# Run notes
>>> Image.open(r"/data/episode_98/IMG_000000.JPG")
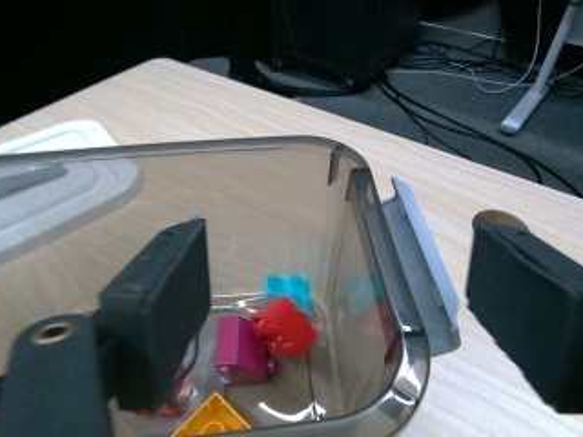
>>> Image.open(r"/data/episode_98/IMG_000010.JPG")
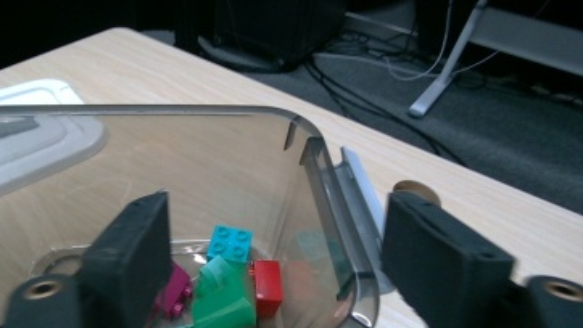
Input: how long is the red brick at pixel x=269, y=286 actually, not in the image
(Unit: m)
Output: around 0.042 m
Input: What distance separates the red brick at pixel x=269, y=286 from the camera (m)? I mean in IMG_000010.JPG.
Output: around 0.249 m
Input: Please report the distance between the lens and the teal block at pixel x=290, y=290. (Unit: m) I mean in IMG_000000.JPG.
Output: around 0.280 m
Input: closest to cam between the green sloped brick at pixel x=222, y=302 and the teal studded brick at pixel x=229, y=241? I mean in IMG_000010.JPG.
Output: the green sloped brick
